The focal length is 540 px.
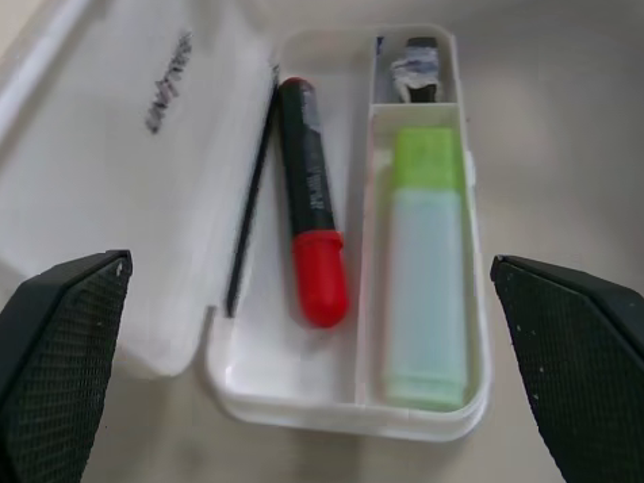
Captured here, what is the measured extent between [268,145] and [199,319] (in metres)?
0.089

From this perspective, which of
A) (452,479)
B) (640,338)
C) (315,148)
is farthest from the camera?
(315,148)

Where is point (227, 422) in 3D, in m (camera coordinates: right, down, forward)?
(-0.029, 0.056, 0.164)

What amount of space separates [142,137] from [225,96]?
0.069 metres

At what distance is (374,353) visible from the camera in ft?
0.567

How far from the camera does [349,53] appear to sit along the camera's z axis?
0.258 meters

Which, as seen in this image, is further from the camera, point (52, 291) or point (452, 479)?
point (452, 479)

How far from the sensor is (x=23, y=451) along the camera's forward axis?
2.31 inches

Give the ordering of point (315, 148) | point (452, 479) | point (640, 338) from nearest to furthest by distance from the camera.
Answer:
point (640, 338), point (452, 479), point (315, 148)

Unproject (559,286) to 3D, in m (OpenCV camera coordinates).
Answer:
(0.035, 0.007, 0.083)

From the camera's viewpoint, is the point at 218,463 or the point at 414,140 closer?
the point at 218,463

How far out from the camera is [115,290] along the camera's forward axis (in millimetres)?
90

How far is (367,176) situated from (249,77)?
0.072 m

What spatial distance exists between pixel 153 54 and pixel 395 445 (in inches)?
5.43

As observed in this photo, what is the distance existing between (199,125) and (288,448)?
0.377ft

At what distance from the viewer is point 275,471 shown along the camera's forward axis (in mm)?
155

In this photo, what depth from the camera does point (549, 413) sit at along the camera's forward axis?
3.38 inches

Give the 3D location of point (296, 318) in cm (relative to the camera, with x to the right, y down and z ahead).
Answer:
(-0.9, 2.6, 18.3)

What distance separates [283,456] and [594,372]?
0.351 feet

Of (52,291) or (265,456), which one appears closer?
(52,291)

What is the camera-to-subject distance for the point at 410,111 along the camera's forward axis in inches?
8.75

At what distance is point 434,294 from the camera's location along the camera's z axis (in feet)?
0.593

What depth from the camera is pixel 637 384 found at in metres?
0.067
